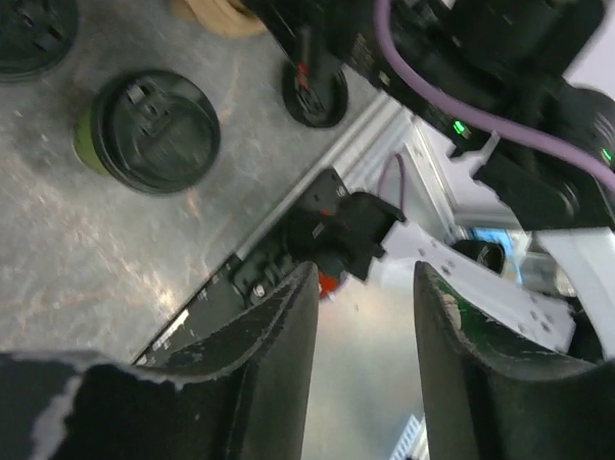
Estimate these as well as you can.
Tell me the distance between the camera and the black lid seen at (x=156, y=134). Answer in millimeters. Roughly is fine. I'd say 303 mm.
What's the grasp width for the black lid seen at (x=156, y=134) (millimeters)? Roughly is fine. Approximately 83 mm.
